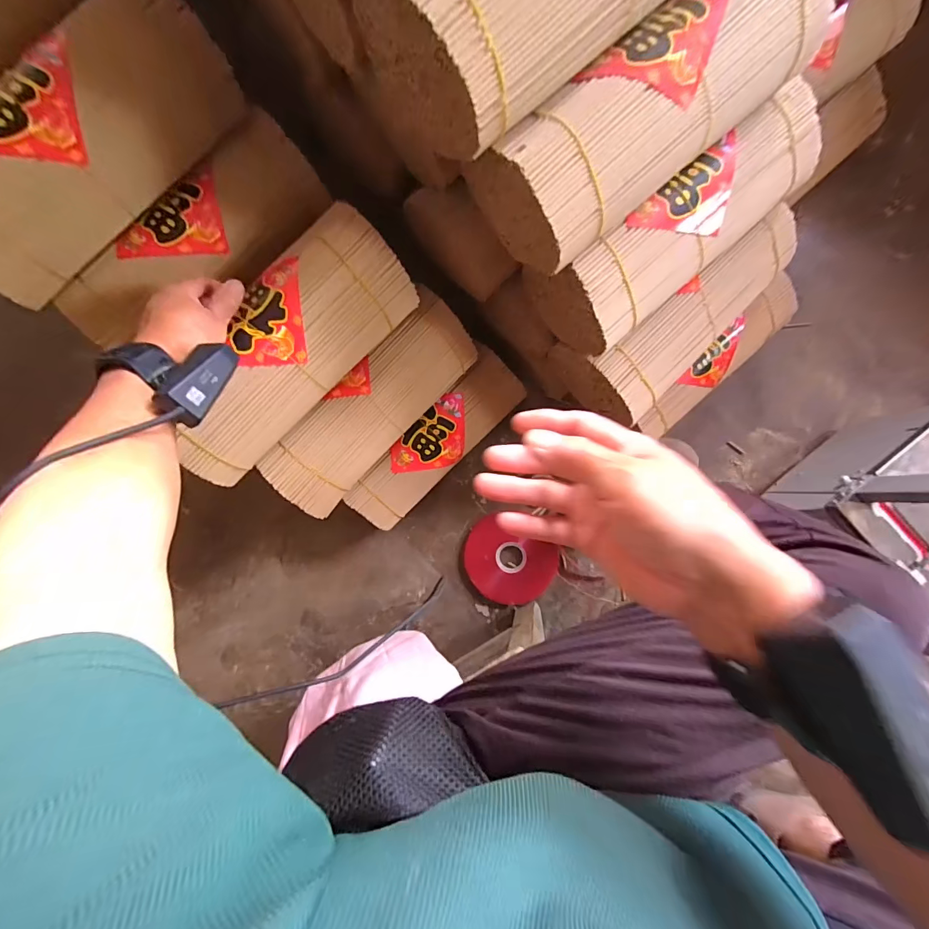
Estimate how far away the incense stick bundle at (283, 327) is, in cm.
46.7
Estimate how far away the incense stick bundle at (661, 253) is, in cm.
47.3
